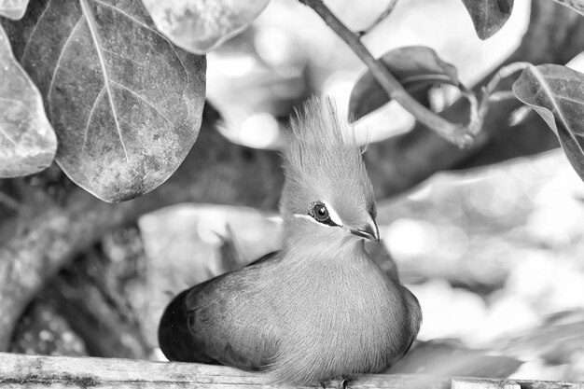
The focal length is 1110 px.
Q: For this image, is the camera closer to the spot at column 13, row 222 or not, when compared with the bird @ column 303, row 276? Yes or no?
A: No.
Q: How far does the small leaf @ column 407, row 73 lie from the point of view of this shot? Use m.
A: 0.640 meters.
Q: The spot at column 326, row 220 — depth? Use m.
A: 0.623 meters.
Q: How far from the bird @ column 303, row 276 is the small leaf @ column 407, row 73? Use m.
A: 0.132 meters.
